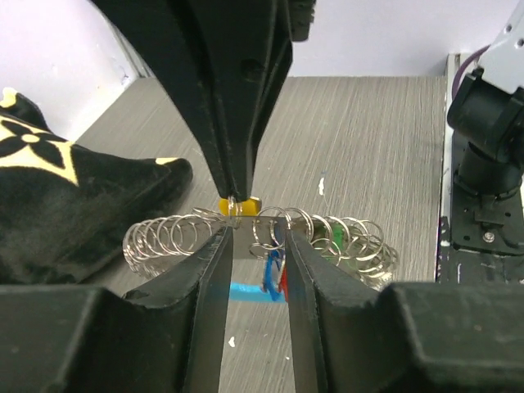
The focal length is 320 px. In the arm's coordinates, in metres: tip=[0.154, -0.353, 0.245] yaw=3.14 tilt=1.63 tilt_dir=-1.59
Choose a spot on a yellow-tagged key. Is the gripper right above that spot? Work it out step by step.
Yellow-tagged key: at (251, 206)
Where the gripper would land: (257, 234)
Gap right in the picture ≈ -0.005 m
Gap up in the picture ≈ 0.023 m
Picture right, in the arm's axes = (cos(yaw), sin(yaw)) = (cos(3.14), sin(3.14)) = (-1.000, 0.002)
Picture up, in the arm's axes = (-sin(yaw), cos(yaw)) = (-0.002, -1.000)
Move = gap right * picture right + gap up * picture up = -0.005 * (-1.000, 0.002) + 0.023 * (-0.002, -1.000) = (0.005, -0.023) m
New position = tip + move = (0.154, -0.353) + (0.005, -0.023) = (0.159, -0.376) m
Length of the move = sqrt(0.005^2 + (-0.023)^2) = 0.024 m
Lined up (within 0.02 m)? 0.024 >= 0.02, so no
